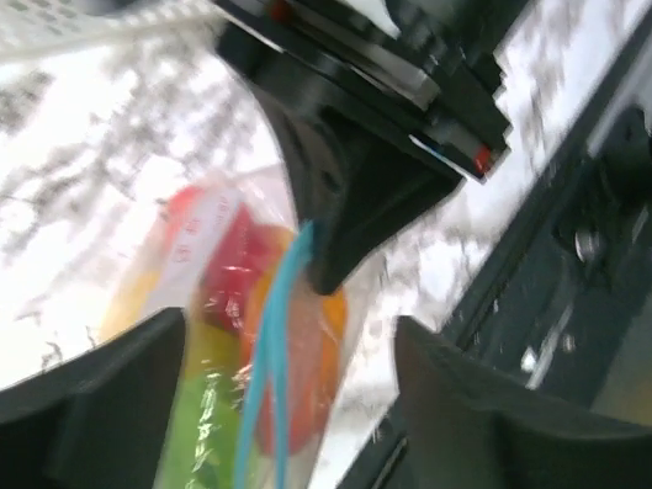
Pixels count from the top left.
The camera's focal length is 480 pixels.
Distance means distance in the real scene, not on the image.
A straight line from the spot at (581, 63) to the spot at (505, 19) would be 0.47 meters long.
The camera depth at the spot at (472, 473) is 0.07 meters.
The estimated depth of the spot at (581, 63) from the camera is 0.54 meters.
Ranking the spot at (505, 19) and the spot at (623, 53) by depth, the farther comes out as the spot at (623, 53).
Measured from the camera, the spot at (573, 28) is 0.55 meters away.
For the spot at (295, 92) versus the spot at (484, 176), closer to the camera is the spot at (295, 92).
